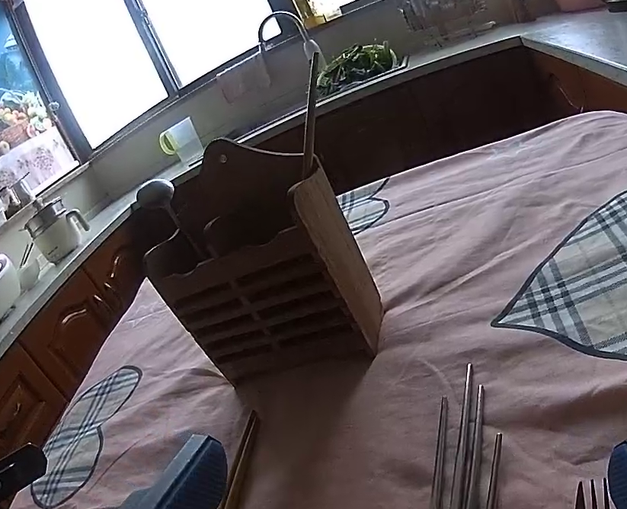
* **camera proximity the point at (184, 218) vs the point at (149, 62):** the point at (184, 218)
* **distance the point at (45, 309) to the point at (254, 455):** 1.16 metres
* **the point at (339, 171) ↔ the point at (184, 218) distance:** 1.11 metres
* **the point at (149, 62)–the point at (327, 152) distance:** 1.31 metres
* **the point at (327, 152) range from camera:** 1.44 metres
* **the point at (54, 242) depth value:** 1.46 metres
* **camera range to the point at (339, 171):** 1.47 metres
